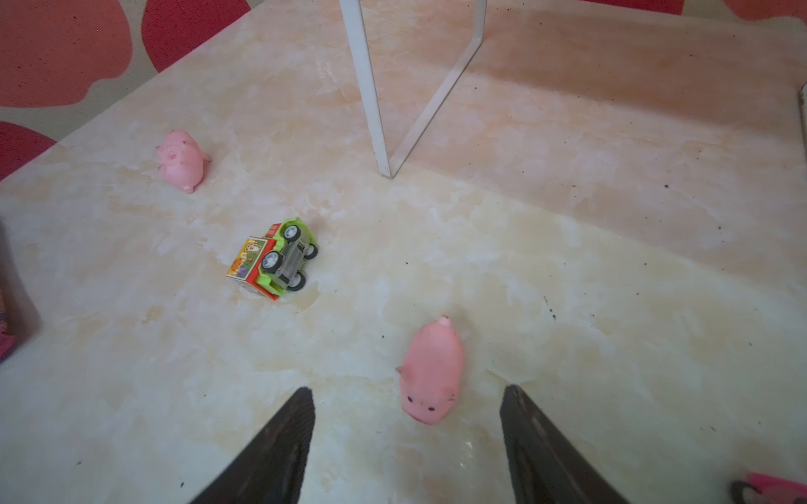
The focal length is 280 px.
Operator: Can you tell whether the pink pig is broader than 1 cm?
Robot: Yes.
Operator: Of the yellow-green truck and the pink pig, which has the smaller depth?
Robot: The pink pig.
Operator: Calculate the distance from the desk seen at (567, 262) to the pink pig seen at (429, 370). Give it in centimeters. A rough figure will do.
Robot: 11 cm.
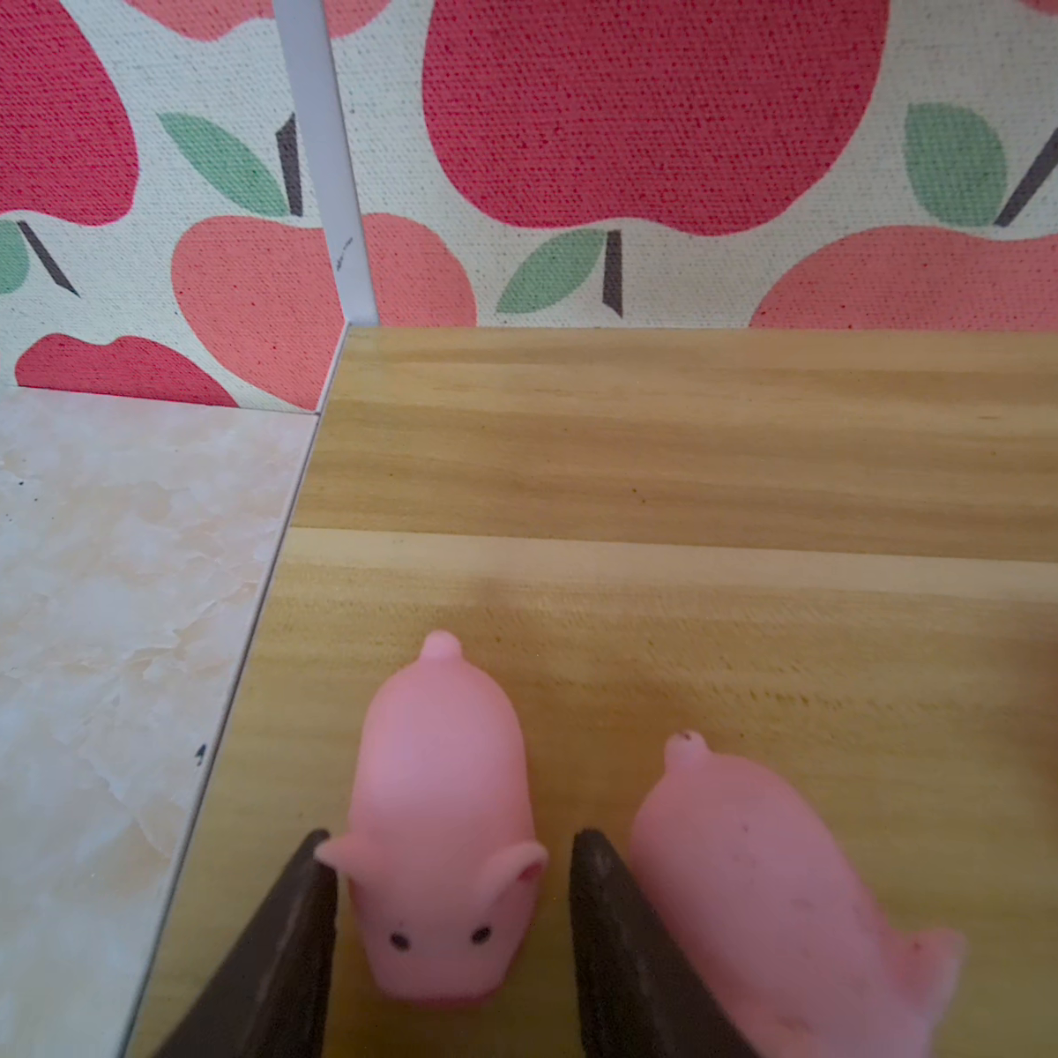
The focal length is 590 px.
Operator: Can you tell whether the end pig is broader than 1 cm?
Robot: Yes.
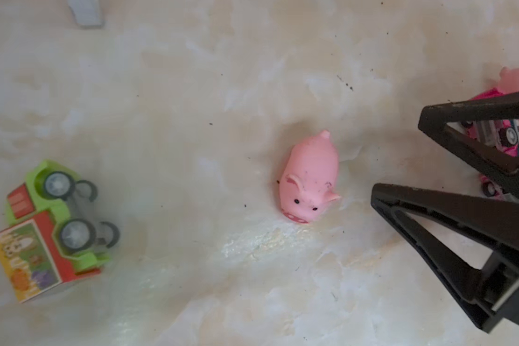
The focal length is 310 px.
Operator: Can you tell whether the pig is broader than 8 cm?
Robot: No.
